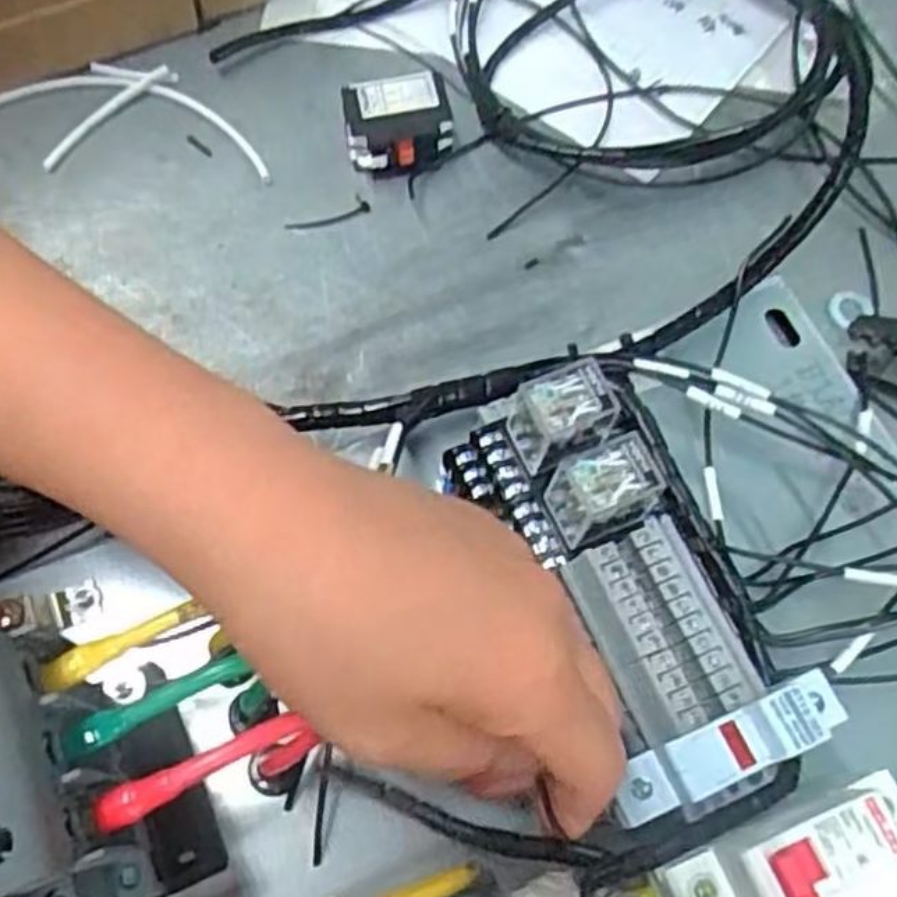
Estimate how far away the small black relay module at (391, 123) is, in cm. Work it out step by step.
Edges: (345, 136), (453, 116)
True size ≈ 5.1 cm
Size in the image = sqrt((453 - 345)^2 + (136 - 116)^2) = 110 px
Focal length ≈ 920 px
Depth = focal length * true size / size in the image = 920 * 5.1 / 110 = 42.7 cm
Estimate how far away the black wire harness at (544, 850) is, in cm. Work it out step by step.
Edges: (323, 771), (798, 768)
True size ≈ 14.2 cm
Size in the image = sqrt((798 - 323)^2 + (771 - 768)^2) = 475 px
Depth = focal length * true size / size in the image = 920 * 14.2 / 475 = 27.5 cm
